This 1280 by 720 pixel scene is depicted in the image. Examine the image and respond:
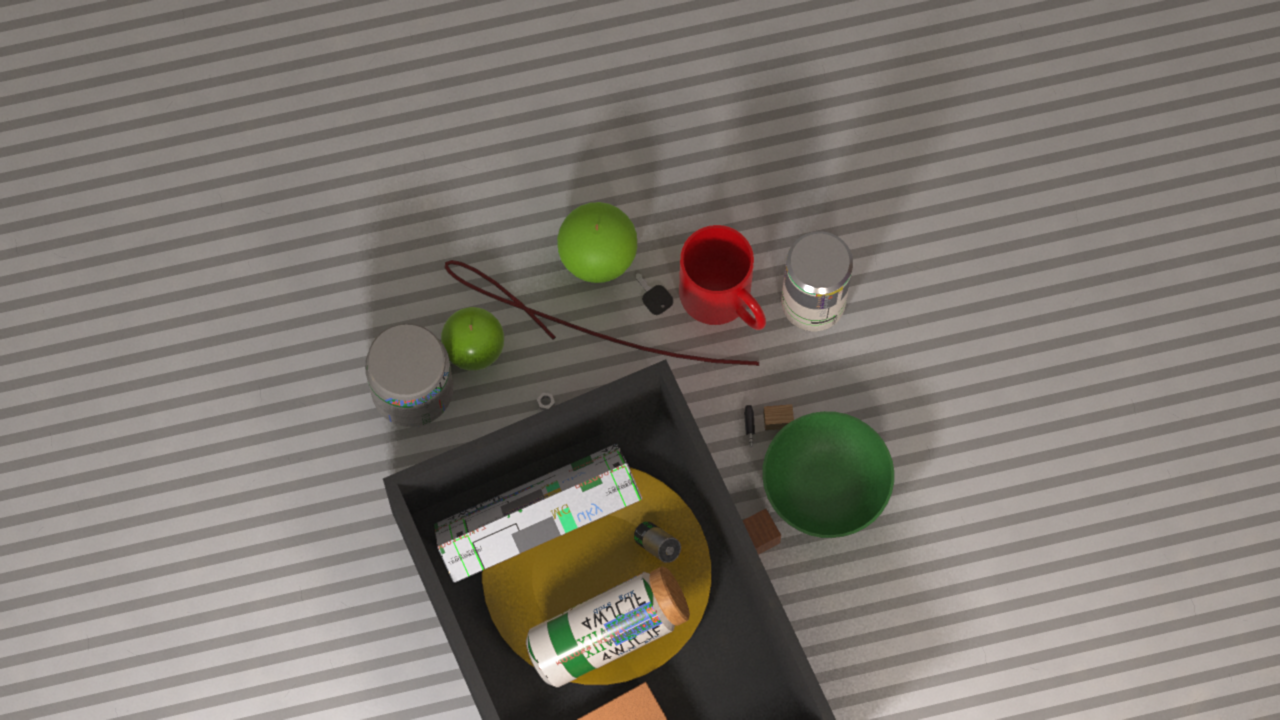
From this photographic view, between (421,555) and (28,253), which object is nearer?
(421,555)

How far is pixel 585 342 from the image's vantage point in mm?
3131

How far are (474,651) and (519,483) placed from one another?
0.18 metres

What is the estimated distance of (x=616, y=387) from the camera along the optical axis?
298.9 centimetres

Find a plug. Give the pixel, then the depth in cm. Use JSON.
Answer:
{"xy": [749, 423], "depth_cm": 309.3}

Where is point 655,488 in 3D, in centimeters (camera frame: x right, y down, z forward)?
(1.5, 12.8, 305.8)

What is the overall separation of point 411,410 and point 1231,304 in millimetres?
846

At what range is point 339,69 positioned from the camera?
3227 mm

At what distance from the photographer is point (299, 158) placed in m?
3.19

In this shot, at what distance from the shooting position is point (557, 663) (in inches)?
115.82

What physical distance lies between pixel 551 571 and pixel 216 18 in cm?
70.4

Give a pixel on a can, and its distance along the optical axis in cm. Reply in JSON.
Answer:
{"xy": [816, 281], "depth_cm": 302.2}

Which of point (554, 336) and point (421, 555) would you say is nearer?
point (421, 555)

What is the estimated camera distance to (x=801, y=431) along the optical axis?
10.076 feet

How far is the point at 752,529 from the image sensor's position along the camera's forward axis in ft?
9.96

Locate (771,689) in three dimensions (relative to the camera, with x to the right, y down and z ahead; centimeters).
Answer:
(12.9, 32.4, 301.3)

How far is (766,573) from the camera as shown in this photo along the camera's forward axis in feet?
9.61

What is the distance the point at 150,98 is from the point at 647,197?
1.748 ft
